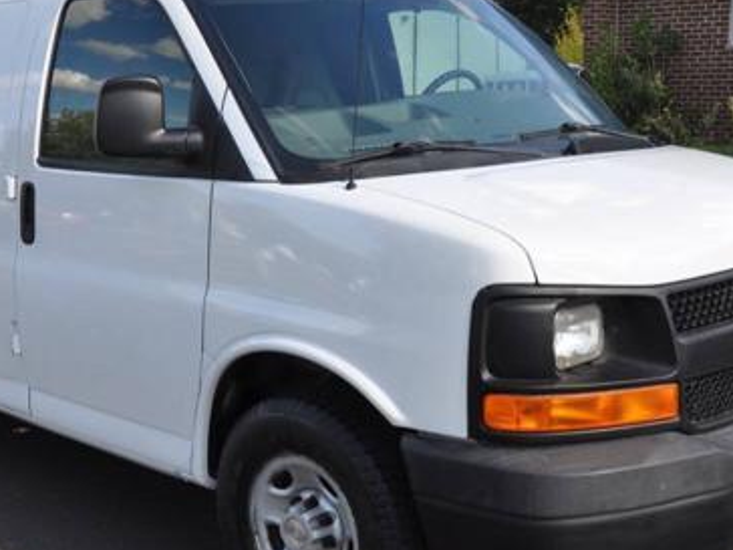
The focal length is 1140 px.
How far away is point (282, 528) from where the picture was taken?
3.54 metres

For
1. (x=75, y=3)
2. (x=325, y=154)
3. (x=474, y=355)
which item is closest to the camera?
(x=474, y=355)

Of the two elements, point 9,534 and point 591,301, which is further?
point 9,534

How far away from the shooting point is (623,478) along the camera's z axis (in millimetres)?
2926

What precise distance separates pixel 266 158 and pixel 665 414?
53.7 inches

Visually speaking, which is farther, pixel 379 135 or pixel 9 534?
pixel 9 534

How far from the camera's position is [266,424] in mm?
3437

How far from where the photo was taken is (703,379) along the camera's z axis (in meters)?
3.17

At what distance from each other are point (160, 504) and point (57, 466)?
782 mm

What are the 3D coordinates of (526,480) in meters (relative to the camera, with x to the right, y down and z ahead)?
(0.40, 0.51, 2.88)

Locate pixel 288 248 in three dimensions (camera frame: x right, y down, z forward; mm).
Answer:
(-229, -77, 3341)

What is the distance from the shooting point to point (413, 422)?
3072mm

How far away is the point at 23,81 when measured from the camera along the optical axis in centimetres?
434

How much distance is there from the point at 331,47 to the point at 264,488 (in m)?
1.49

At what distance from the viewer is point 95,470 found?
17.4 feet

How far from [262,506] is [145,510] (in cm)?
137

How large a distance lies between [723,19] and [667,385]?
51.1 ft

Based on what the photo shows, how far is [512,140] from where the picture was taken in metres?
3.94

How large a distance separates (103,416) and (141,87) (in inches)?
49.5

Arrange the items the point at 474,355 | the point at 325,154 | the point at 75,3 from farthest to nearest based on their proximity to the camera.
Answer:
the point at 75,3, the point at 325,154, the point at 474,355

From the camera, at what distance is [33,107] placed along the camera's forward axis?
4.26m

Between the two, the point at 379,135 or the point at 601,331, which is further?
the point at 379,135

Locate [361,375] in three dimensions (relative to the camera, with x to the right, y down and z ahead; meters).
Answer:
(-0.02, 0.28, 3.16)
